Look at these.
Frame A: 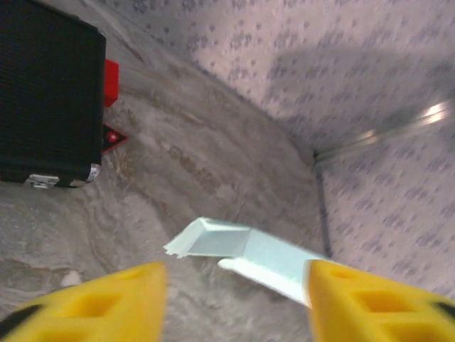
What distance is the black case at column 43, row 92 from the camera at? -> Around 287 millimetres
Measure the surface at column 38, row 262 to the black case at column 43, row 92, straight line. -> Around 180 millimetres
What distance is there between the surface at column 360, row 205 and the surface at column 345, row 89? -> Around 330 millimetres
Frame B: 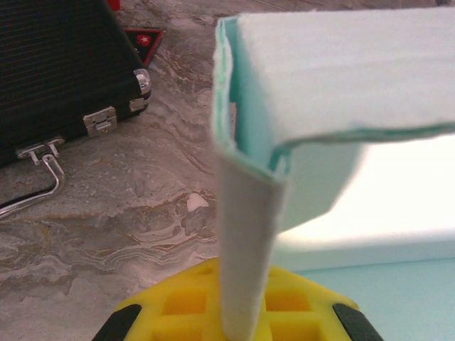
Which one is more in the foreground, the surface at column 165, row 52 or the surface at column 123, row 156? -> The surface at column 123, row 156
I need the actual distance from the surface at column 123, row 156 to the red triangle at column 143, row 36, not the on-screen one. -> Around 139 millimetres
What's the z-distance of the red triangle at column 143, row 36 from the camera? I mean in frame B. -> Around 308 millimetres
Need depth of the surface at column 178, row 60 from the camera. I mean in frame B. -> Around 323 millimetres
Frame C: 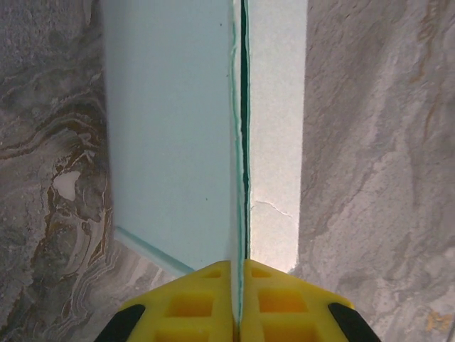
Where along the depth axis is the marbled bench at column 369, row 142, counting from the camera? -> Around 185 millimetres
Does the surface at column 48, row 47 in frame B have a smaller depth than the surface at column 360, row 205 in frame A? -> Yes
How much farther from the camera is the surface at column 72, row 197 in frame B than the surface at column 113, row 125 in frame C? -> 62 millimetres
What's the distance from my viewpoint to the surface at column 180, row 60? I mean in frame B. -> Around 324 millimetres
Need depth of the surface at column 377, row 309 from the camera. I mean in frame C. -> Around 198 millimetres
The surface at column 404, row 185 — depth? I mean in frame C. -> Around 187 millimetres
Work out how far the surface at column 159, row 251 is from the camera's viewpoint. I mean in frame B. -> Around 261 millimetres
